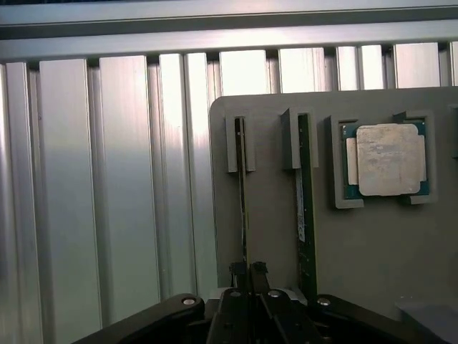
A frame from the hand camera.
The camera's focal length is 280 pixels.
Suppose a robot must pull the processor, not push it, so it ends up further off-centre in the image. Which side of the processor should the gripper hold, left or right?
right
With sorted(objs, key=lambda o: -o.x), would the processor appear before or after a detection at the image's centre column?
before
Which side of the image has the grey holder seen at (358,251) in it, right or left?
right
